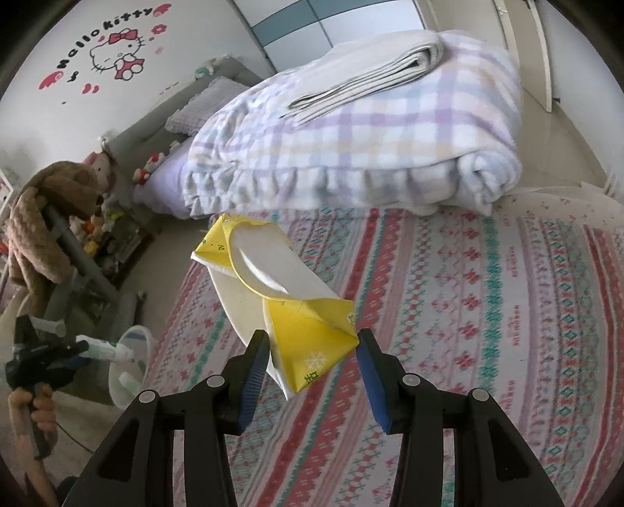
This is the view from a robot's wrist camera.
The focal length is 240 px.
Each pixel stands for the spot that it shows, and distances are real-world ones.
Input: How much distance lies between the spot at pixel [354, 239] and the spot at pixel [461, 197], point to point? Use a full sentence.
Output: The distance of the spot at pixel [354, 239] from the spot at pixel [461, 197] is about 14.1 centimetres.
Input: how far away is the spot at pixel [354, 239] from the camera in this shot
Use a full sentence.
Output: The camera depth at the spot at pixel [354, 239] is 29.6 centimetres.
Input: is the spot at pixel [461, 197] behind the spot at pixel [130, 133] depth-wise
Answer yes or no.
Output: no
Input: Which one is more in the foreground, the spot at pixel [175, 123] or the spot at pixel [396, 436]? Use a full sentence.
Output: Between the spot at pixel [175, 123] and the spot at pixel [396, 436], the one that comes first in depth is the spot at pixel [396, 436].
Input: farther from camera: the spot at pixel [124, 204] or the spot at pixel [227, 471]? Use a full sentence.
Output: Between the spot at pixel [227, 471] and the spot at pixel [124, 204], the one that lies farther from the camera is the spot at pixel [124, 204].
